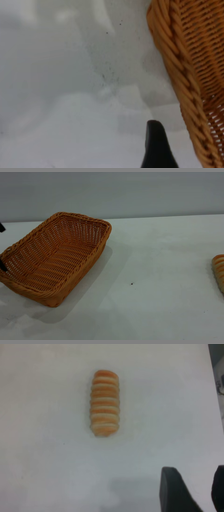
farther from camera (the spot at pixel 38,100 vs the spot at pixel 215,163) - The spot at pixel 38,100
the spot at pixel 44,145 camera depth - 24 centimeters
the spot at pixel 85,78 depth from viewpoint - 23 centimeters
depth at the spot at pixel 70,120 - 24 centimeters
